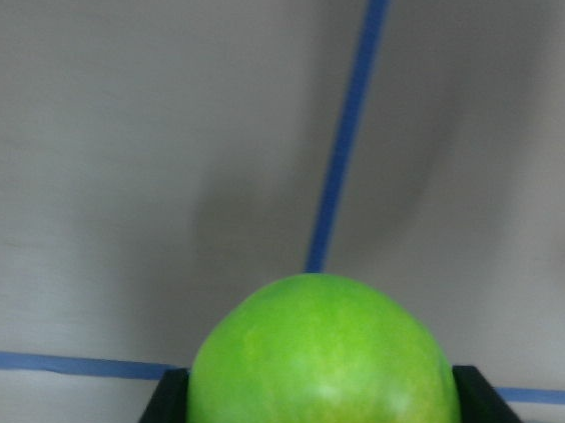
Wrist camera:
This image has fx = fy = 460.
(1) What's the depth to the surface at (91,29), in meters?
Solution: 0.209
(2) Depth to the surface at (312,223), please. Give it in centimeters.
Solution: 24.6
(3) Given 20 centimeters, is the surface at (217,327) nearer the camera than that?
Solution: Yep.
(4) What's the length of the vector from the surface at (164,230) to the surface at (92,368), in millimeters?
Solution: 86
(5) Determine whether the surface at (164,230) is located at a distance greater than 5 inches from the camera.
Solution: Yep.
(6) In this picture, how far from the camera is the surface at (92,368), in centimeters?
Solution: 24.7
